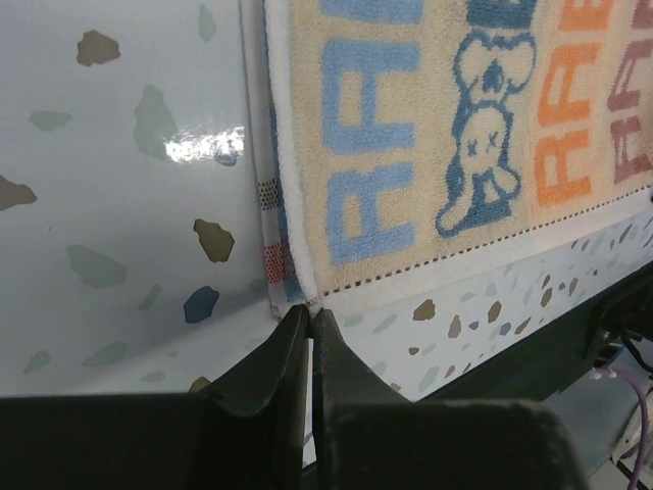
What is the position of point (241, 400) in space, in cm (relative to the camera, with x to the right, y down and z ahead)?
(-1.6, 2.6, 6.8)

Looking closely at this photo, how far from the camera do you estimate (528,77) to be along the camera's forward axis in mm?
183

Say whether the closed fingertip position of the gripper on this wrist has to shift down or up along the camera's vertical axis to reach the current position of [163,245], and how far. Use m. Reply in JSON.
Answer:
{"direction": "up", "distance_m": 0.025}

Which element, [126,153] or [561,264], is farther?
[561,264]

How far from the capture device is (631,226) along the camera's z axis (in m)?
0.355

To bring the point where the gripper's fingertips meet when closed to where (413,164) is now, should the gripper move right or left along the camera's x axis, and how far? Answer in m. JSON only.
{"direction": "right", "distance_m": 0.042}

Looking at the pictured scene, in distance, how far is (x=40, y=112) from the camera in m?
0.098

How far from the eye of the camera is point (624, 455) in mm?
828

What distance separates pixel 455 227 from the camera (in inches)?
7.60

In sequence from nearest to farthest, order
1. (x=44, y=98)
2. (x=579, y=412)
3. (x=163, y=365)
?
1. (x=44, y=98)
2. (x=163, y=365)
3. (x=579, y=412)

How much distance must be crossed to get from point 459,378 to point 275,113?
0.800 feet

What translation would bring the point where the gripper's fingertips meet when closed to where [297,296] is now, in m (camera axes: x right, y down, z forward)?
(-0.007, -0.004, 0.019)

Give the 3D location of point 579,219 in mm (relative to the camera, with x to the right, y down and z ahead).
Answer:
(159, -18, 254)

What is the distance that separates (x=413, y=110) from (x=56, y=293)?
13.8cm

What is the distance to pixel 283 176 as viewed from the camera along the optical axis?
136 mm

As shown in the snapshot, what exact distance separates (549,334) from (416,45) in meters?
0.303

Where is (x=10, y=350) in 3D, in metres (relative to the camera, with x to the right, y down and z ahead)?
(-0.096, 0.030, 0.117)

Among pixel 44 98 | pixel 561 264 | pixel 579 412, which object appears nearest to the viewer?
pixel 44 98

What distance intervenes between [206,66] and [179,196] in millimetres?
40

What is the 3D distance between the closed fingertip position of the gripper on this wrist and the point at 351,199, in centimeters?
4.7

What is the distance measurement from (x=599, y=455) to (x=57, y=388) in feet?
3.054

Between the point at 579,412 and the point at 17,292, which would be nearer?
the point at 17,292

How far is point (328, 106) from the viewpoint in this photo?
13.6 centimetres

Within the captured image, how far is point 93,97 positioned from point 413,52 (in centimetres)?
10.7

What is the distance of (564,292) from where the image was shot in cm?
33.6

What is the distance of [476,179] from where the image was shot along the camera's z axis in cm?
18.8

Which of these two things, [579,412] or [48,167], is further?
[579,412]
